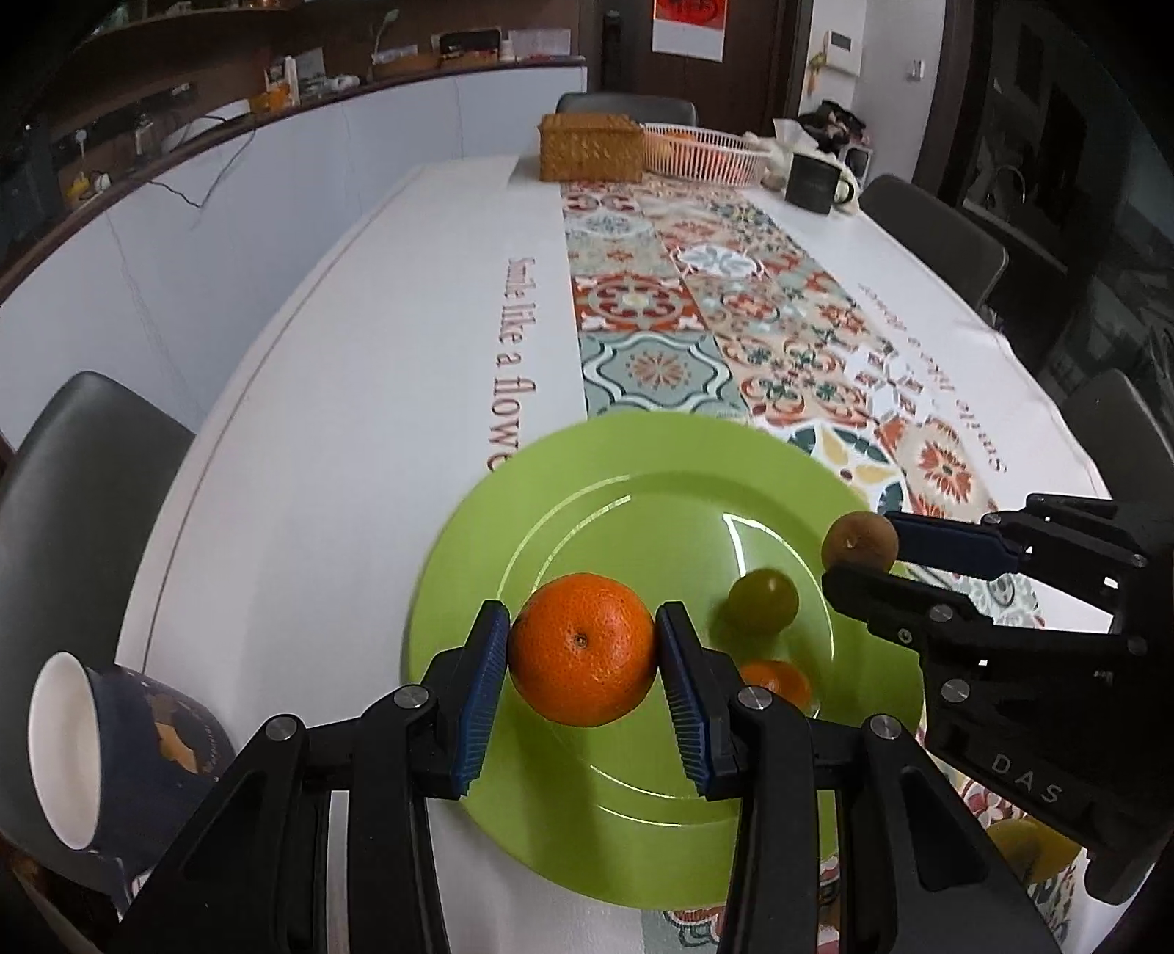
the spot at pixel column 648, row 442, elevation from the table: 1.8 centimetres
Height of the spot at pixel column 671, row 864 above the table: 1.7 centimetres
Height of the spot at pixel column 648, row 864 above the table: 1.7 centimetres
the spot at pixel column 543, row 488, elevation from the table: 1.8 centimetres
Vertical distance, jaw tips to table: 5.3 centimetres
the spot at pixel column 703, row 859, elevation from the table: 1.7 centimetres
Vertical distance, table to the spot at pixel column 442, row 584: 2.0 centimetres
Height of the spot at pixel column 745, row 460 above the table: 1.8 centimetres
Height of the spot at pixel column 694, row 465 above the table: 1.5 centimetres
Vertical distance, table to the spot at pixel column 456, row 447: 0.0 centimetres
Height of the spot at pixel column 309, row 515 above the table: 0.0 centimetres
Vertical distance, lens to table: 18.0 centimetres
